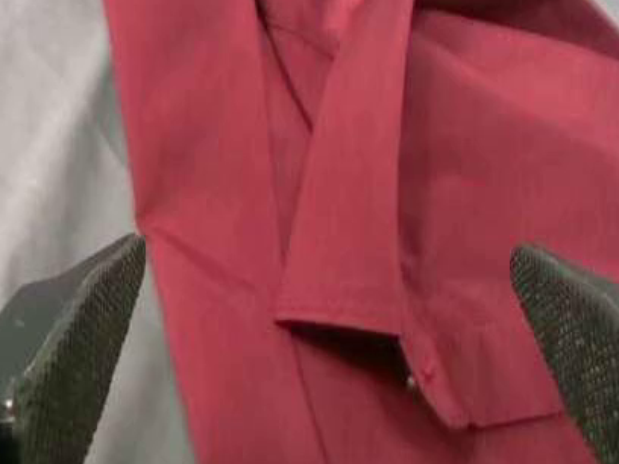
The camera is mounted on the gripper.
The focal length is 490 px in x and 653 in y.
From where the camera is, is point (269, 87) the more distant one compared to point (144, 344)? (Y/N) Y.
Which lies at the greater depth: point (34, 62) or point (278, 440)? Point (34, 62).
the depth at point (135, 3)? 9.0 in.
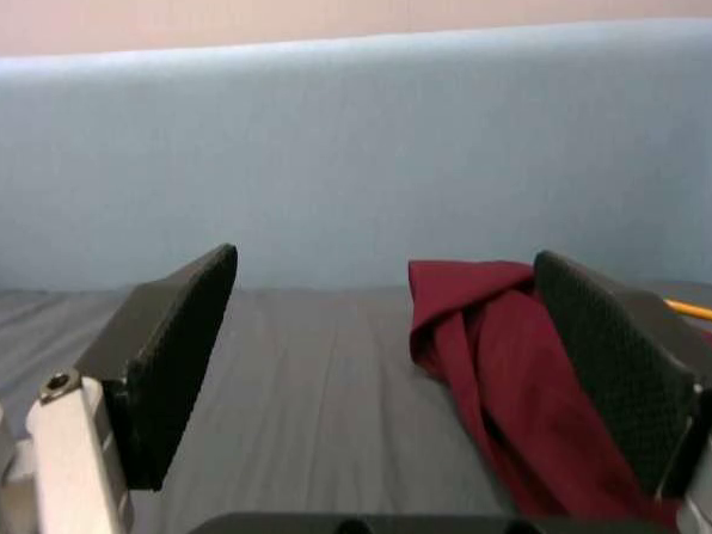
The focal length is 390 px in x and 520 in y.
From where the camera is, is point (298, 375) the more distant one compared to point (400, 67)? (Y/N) N.
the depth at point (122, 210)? 31.5 in.
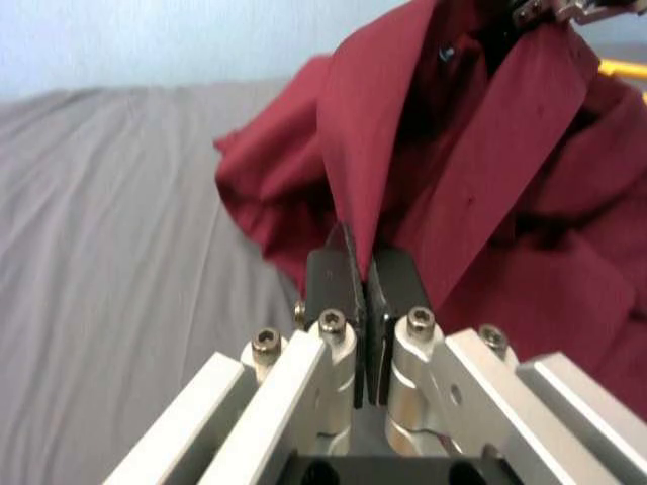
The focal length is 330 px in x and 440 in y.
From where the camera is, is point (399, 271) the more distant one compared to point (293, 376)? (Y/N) Y.
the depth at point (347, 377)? 3.5 in.
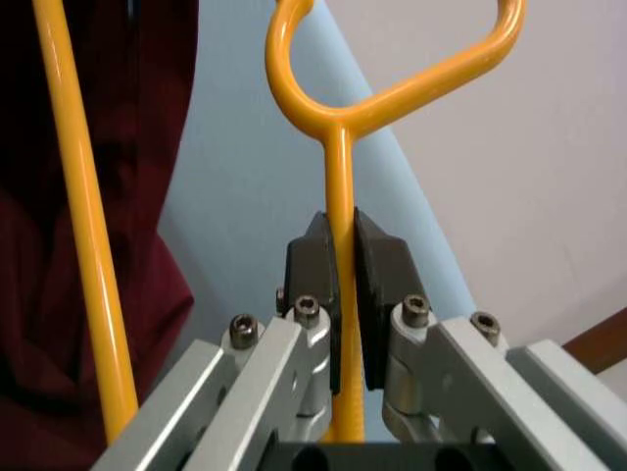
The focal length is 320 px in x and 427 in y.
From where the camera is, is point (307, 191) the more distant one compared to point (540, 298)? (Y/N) N.
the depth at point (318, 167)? 20.4 in.
